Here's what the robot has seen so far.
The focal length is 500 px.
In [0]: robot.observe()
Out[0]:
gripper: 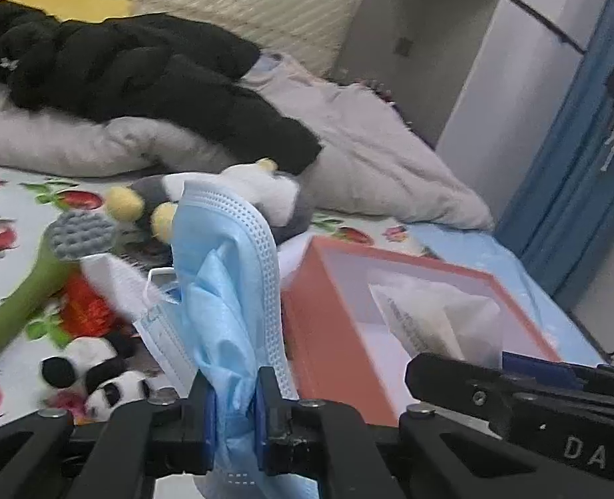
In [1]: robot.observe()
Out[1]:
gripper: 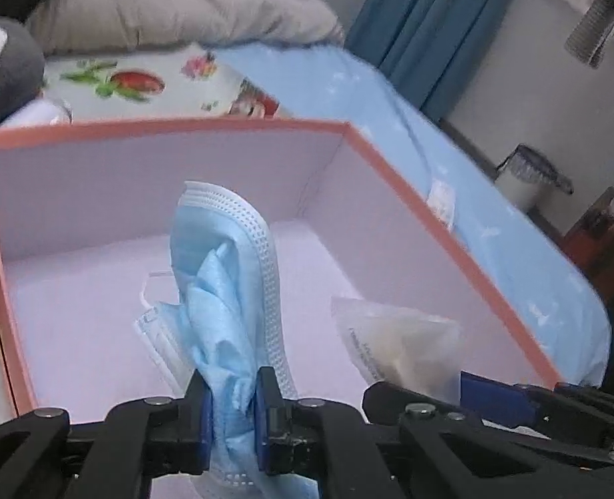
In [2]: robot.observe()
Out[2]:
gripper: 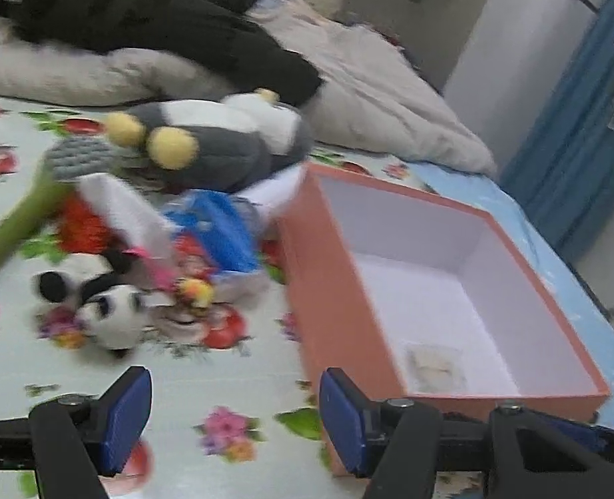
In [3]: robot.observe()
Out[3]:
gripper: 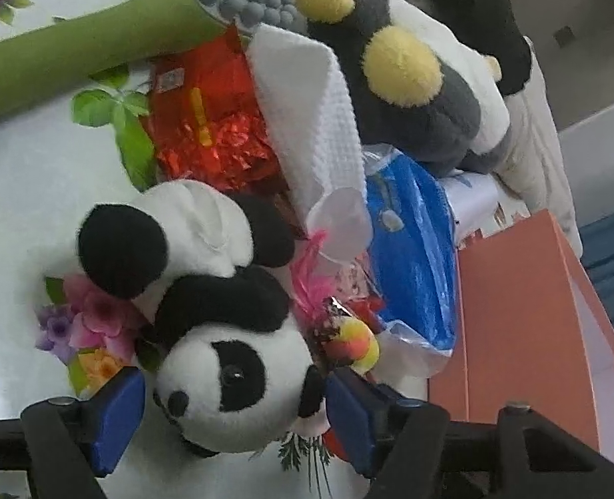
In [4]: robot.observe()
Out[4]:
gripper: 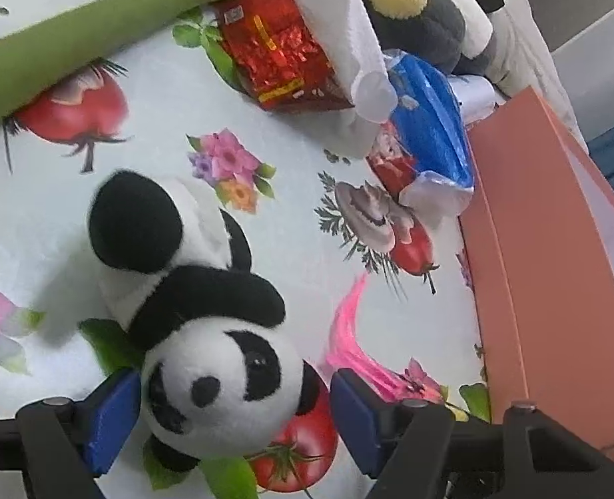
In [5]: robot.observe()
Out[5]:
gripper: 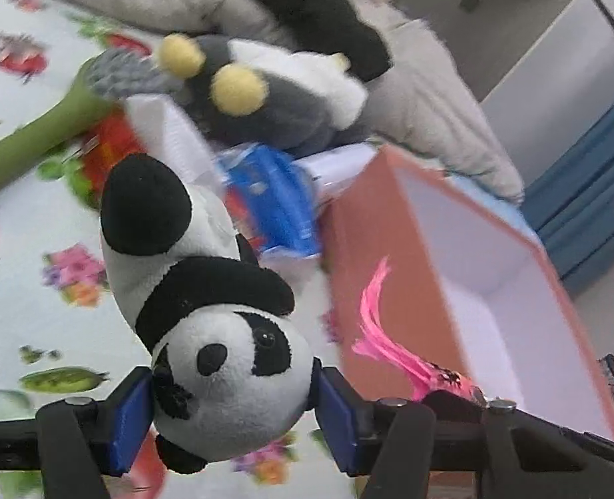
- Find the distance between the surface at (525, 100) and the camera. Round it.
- Around 211 cm.
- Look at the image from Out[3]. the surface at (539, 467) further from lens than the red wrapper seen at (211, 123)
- No.
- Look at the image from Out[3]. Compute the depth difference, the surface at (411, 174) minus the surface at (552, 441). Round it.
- Around 25 cm.
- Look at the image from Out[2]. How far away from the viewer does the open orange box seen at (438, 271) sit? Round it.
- Around 75 cm.
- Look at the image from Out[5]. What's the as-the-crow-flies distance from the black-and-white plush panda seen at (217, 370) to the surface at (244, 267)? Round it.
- Around 4 cm.
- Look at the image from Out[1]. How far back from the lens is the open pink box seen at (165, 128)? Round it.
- Around 33 cm.
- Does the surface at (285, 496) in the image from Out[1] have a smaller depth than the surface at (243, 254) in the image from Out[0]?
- Yes.
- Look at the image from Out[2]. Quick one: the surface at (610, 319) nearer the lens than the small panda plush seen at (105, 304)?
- No.
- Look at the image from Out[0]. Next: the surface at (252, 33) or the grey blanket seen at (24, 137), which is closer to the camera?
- The grey blanket seen at (24, 137).
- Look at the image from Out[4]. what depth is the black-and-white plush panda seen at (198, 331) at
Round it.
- Around 14 cm.
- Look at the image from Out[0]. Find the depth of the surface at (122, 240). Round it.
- Around 60 cm.
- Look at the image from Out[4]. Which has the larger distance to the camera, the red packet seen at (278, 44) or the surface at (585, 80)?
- The surface at (585, 80).
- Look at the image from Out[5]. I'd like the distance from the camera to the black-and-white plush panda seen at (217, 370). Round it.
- Around 13 cm.
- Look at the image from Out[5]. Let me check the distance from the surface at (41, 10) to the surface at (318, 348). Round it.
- Around 52 cm.
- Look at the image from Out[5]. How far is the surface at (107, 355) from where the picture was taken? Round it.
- Around 31 cm.
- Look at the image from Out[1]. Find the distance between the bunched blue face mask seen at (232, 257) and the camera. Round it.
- Around 16 cm.
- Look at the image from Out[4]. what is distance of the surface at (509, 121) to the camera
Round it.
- Around 45 cm.
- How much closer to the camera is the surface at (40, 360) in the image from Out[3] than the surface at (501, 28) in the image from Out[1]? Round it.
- 191 cm.
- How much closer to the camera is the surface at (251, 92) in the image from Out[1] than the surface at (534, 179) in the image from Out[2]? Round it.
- 198 cm.
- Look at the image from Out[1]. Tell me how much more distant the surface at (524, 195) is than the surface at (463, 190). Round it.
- Around 126 cm.
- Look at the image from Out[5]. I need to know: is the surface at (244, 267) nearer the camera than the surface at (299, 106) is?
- Yes.
